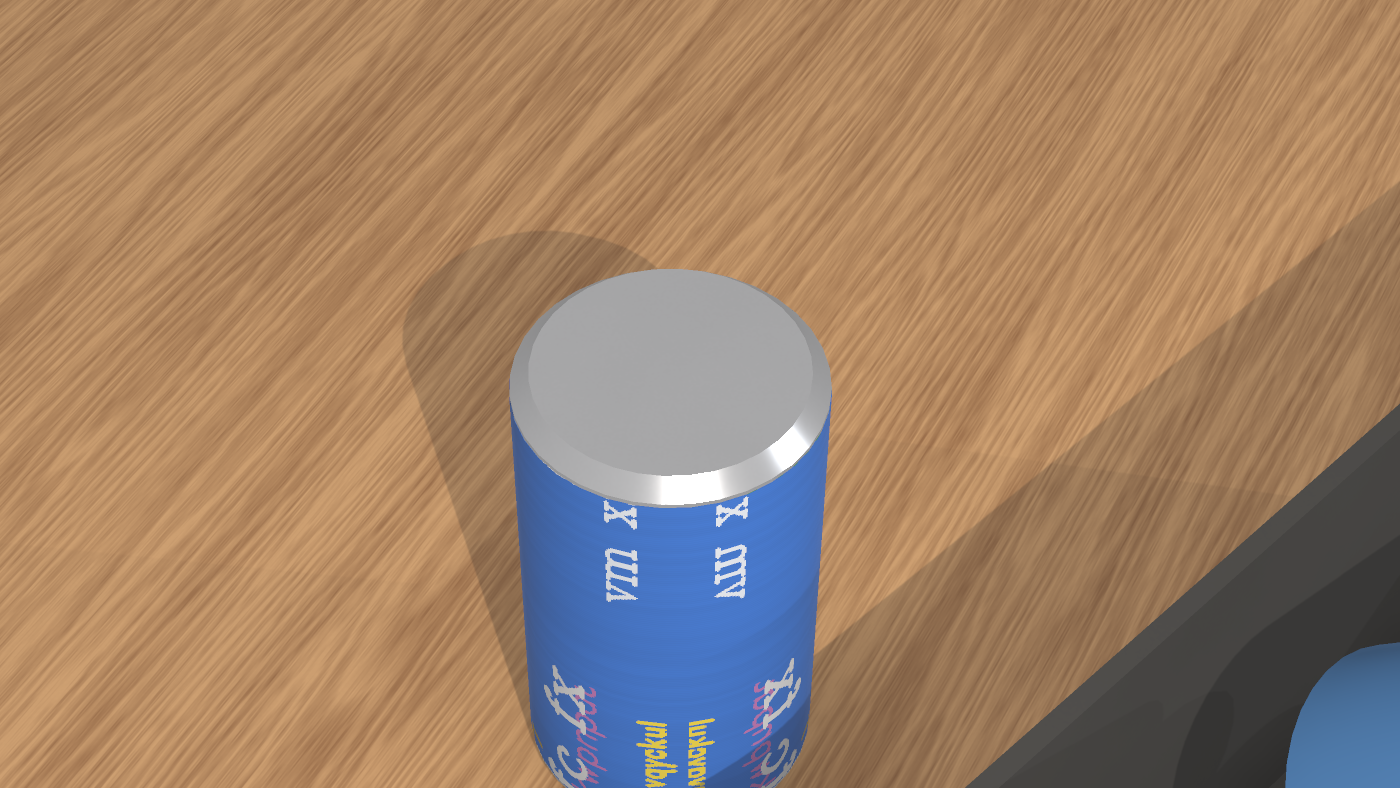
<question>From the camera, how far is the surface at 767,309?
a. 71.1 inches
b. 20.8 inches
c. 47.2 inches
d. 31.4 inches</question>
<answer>b</answer>
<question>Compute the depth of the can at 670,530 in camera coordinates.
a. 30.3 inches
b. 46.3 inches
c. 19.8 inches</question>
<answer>c</answer>
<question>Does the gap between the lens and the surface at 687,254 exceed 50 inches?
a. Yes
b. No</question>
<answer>b</answer>
